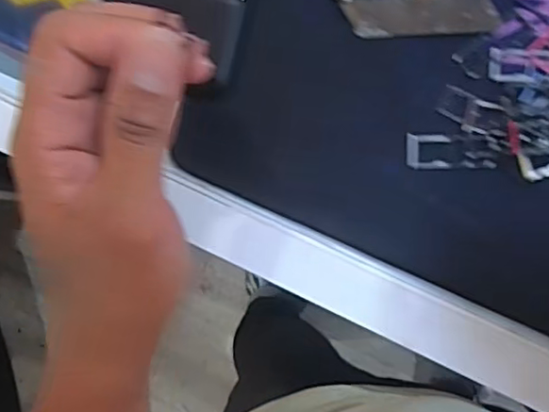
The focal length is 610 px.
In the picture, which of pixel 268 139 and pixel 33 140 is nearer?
pixel 33 140

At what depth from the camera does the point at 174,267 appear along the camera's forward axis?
24.2cm

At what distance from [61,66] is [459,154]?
18.1 centimetres

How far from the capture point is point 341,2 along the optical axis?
0.303 m

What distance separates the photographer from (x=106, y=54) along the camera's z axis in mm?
208

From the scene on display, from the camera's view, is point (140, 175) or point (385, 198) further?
point (385, 198)

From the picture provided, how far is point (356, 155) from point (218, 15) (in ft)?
0.321

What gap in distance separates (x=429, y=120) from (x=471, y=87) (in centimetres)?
2.5

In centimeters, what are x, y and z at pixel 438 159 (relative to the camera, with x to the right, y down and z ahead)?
(7.8, -2.2, 29.2)

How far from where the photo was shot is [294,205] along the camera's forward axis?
0.310 m

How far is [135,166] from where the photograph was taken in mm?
213

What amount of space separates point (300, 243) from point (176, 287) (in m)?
0.078

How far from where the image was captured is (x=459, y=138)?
11.44 inches

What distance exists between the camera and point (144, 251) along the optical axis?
0.726 feet

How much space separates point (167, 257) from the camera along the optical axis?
23.4 centimetres

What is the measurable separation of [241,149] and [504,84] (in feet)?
0.428

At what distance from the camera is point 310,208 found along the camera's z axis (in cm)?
31.0

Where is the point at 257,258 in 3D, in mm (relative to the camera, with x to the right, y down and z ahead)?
(-9, 26, 306)

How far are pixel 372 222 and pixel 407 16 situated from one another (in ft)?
0.336

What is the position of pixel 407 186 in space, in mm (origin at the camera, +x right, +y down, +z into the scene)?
(66, -10, 303)

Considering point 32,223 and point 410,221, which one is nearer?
point 32,223
